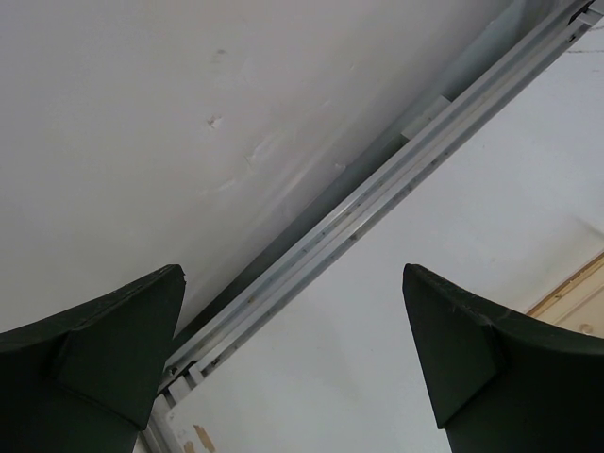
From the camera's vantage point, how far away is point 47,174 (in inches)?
8.38

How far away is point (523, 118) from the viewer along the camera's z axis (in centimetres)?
37.5

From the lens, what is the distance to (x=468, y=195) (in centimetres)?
36.4

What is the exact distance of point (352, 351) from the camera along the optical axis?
345 mm

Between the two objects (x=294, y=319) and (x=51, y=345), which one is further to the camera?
(x=294, y=319)

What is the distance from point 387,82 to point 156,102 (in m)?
0.261

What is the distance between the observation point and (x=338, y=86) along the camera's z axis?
0.341 meters

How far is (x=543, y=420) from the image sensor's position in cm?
6.4

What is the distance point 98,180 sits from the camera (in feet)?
0.785

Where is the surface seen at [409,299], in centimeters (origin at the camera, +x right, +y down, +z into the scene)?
(4.0, 2.6, 14.1)

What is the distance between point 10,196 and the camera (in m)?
0.208

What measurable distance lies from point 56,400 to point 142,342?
39 mm

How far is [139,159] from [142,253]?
0.099 metres

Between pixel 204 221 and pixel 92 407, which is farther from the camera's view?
pixel 204 221

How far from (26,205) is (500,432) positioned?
257mm

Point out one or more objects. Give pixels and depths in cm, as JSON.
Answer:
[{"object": "metal rail", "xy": [377, 203], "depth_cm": 40.4}, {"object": "tan container", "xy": [578, 297], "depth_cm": 30.9}]

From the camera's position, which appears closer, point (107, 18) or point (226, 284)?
point (107, 18)

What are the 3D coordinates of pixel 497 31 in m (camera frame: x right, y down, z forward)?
(0.264, -0.273, 0.499)
